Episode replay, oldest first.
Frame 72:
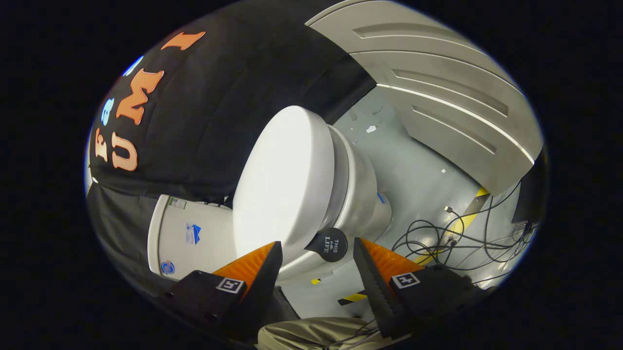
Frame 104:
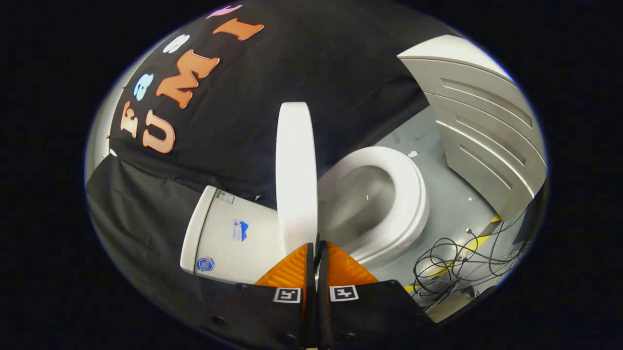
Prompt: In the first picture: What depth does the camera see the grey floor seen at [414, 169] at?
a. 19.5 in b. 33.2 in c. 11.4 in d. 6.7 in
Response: a.

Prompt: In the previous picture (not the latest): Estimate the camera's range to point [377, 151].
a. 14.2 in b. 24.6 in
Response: b.

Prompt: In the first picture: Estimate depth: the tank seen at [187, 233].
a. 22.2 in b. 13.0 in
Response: b.

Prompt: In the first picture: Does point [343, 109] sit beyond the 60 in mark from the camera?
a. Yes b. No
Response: b.

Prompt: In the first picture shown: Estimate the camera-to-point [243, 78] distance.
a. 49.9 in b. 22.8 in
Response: b.

